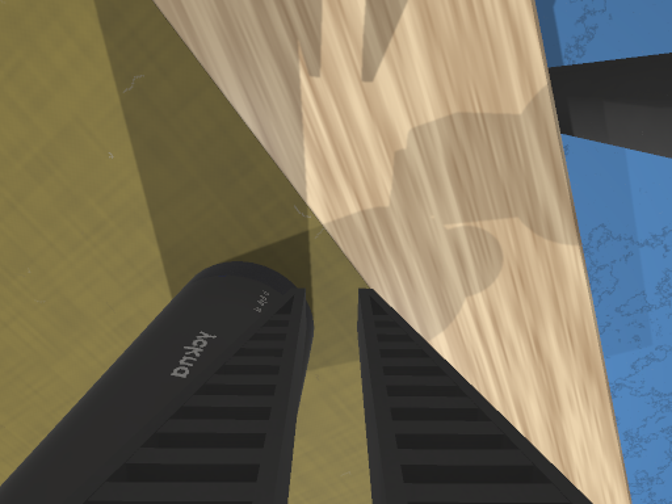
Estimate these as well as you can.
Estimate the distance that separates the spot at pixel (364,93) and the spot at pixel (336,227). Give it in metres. Best guess: 0.055 meters.
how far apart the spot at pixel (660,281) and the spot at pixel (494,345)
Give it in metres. Around 1.081 meters.
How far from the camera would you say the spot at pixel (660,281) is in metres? It's 0.989 meters away.
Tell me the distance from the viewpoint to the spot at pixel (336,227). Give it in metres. It's roughly 0.173 meters from the lens.
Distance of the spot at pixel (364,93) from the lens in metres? Roughly 0.152 meters.
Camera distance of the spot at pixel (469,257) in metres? The depth is 0.174 meters.
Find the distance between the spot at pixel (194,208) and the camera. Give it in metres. Approximately 0.173 meters.
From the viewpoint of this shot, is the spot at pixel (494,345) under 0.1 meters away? no
